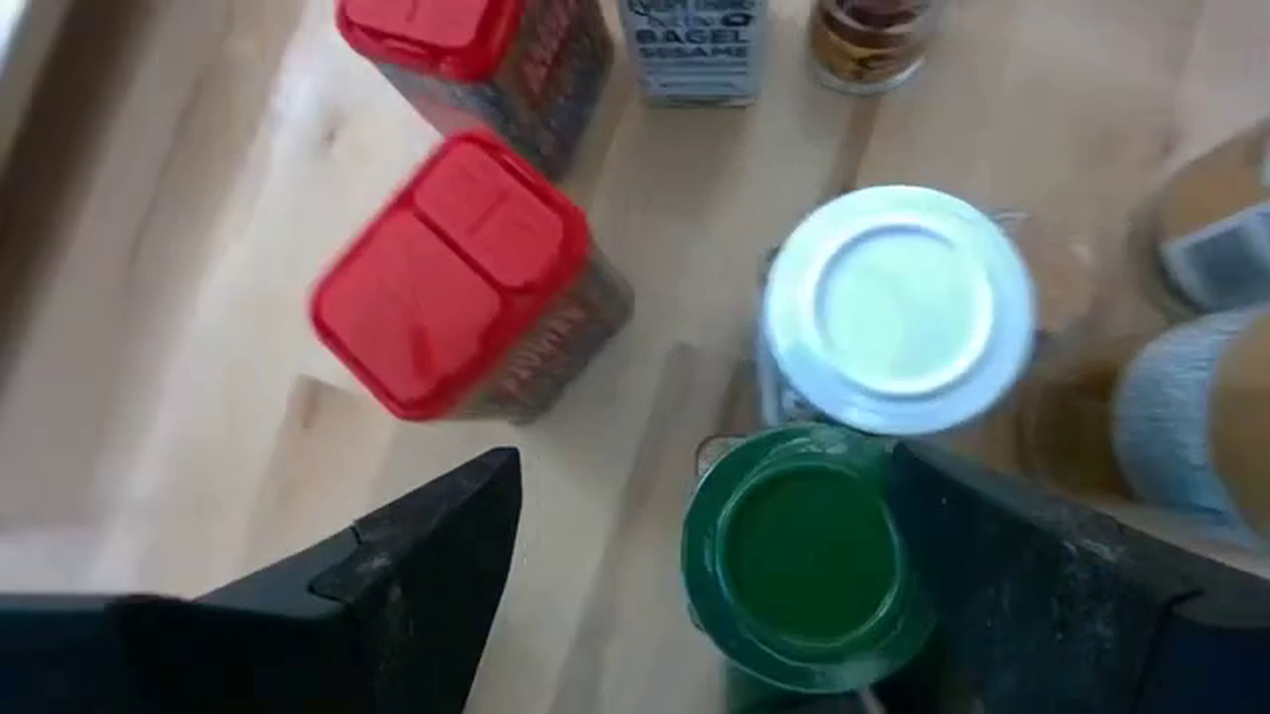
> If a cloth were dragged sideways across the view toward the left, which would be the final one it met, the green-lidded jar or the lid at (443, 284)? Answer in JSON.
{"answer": "the lid"}
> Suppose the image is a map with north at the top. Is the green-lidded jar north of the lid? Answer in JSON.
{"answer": "no"}
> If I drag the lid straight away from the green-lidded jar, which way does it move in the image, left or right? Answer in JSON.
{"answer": "left"}
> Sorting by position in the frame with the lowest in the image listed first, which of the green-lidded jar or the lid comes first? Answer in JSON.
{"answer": "the green-lidded jar"}
